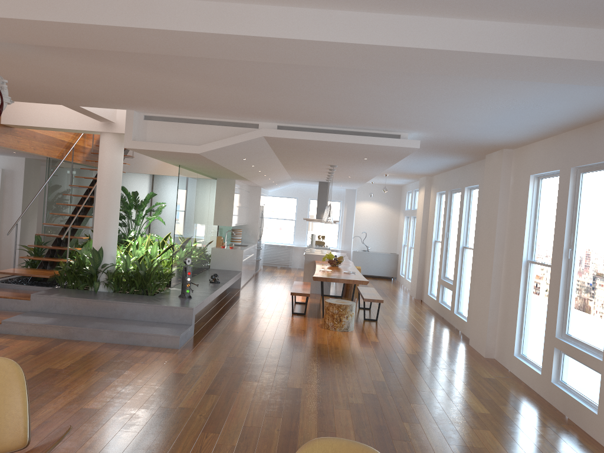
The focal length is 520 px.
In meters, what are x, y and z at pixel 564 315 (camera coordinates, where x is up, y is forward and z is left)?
(-0.88, 5.15, -2.58)

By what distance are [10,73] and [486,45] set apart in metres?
4.05

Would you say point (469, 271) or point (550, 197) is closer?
point (550, 197)

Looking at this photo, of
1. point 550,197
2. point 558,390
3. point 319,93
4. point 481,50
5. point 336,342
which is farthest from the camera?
point 336,342

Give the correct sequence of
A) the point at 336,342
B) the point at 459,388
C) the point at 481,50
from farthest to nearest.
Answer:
the point at 336,342 > the point at 459,388 > the point at 481,50

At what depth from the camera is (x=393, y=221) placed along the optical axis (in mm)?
15367

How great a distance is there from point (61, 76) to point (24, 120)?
3134 millimetres

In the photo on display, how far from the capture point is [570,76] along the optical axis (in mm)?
3160

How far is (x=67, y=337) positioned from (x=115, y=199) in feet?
6.85

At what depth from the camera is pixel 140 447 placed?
11.6ft

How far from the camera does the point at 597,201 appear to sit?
4.74 m

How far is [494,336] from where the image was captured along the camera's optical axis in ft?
22.2

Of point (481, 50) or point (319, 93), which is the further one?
point (319, 93)

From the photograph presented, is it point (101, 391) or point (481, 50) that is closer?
point (481, 50)

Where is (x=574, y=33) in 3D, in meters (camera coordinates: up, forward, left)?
(1.05, 2.84, -1.48)

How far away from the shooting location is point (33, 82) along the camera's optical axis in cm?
496

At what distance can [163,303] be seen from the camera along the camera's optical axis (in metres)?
6.76

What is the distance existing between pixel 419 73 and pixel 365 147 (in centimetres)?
263

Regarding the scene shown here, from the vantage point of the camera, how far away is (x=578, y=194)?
506cm

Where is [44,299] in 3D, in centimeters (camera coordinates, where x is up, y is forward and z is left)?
(-93, 666, 328)

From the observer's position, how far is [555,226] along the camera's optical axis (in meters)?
5.36

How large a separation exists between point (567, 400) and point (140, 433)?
12.4 ft

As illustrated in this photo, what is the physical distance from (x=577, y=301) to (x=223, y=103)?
392cm
